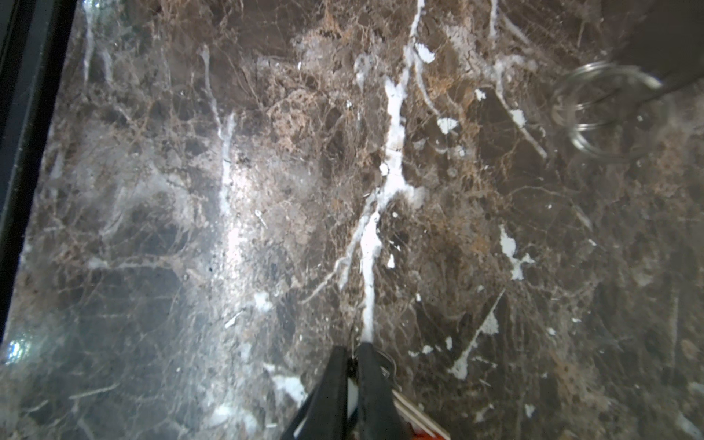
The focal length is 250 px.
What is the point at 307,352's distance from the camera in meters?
0.106

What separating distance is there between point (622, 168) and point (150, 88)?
0.798ft

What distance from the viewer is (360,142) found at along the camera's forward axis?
122 millimetres

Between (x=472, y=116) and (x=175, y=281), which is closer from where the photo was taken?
(x=175, y=281)

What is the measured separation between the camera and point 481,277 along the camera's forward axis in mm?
116

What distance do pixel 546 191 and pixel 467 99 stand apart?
5.9 centimetres

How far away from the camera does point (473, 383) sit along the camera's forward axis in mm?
108

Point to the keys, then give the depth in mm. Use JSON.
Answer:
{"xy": [413, 413], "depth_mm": 105}

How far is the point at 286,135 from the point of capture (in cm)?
12.0

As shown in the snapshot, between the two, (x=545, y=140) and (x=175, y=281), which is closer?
(x=175, y=281)

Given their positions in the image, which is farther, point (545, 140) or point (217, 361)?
point (545, 140)

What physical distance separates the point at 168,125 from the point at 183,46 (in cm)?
4.1

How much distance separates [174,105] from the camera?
4.71 inches

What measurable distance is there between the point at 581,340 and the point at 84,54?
0.271 meters

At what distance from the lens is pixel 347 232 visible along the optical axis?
0.378ft

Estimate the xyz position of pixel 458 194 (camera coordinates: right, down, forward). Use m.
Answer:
(0.052, -0.010, 0.121)

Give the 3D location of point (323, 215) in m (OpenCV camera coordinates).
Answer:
(-0.013, -0.001, 0.116)

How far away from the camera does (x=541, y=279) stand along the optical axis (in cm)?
11.7
